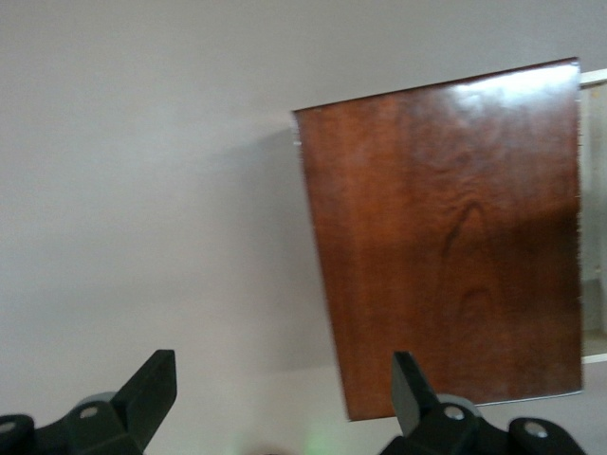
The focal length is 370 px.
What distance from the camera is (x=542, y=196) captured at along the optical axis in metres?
0.347

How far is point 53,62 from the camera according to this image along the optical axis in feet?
1.797

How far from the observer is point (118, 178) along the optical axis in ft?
1.916

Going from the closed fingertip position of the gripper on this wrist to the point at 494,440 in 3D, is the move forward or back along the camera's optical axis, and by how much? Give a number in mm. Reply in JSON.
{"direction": "back", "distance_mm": 63}

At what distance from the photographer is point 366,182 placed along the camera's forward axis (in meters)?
0.353

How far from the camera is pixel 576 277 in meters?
0.363

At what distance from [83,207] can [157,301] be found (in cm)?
19.7

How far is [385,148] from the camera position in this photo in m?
0.345

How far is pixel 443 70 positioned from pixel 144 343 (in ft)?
2.163

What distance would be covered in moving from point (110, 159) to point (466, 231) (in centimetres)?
52.8

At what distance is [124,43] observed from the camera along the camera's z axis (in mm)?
536

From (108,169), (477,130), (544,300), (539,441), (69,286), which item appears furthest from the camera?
(69,286)

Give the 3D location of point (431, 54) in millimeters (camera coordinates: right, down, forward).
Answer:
(176, -251, 517)

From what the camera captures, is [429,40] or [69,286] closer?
[429,40]

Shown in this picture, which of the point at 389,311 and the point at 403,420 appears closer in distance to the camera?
the point at 403,420

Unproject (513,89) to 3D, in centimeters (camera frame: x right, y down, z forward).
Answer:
(18.6, -12.7, 32.6)

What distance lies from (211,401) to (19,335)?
0.368 m

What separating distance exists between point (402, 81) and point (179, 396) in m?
0.656

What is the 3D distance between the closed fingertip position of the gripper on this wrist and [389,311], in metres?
0.239

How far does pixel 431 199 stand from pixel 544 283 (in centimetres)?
14.6

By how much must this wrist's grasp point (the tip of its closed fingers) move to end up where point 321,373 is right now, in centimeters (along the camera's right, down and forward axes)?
(3.6, 18.6, 47.9)

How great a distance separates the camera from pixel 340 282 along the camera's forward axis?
1.242 feet

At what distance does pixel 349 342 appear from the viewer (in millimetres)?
394

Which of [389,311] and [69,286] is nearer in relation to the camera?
[389,311]

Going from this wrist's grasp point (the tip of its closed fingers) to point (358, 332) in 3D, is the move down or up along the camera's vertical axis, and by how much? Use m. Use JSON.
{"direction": "down", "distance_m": 0.045}

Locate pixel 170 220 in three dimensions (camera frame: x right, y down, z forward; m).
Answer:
(-0.221, -0.018, 0.595)

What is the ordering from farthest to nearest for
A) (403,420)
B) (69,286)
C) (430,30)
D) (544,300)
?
(69,286) → (430,30) → (544,300) → (403,420)
